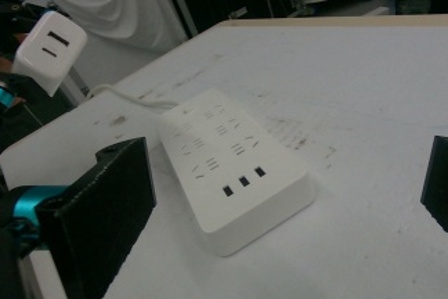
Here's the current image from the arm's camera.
- What depth does the camera see the adapter at?
1) 11.2 centimetres
2) 19.9 centimetres
- 2) 19.9 centimetres
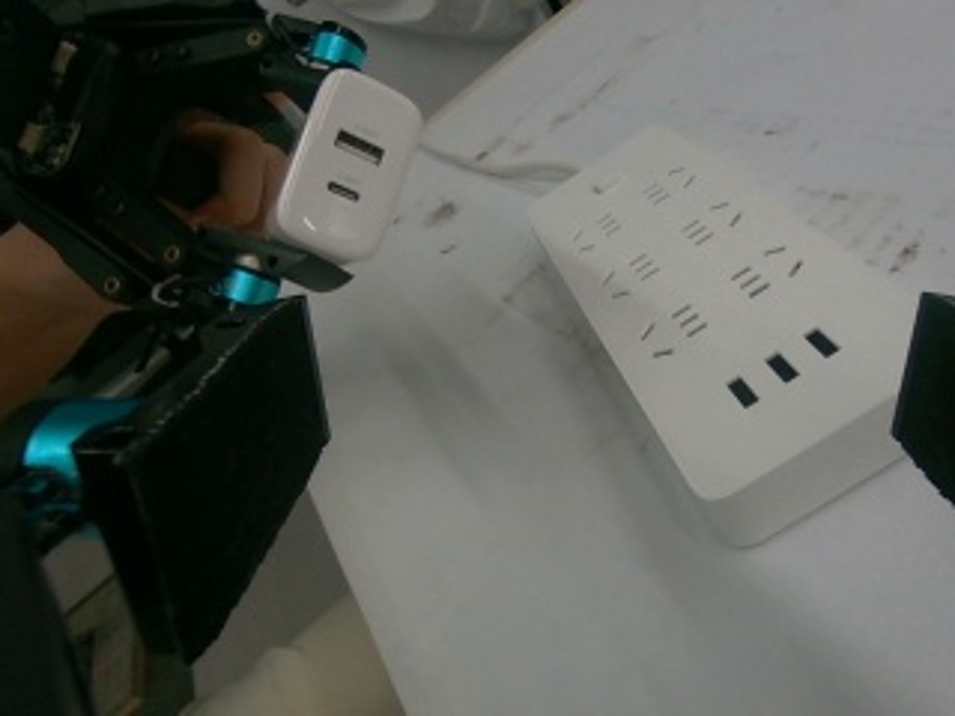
- What depth does the camera see the charger at?
1) 30.3 centimetres
2) 16.8 centimetres
3) 98.4 centimetres
4) 54.6 centimetres
- 2) 16.8 centimetres
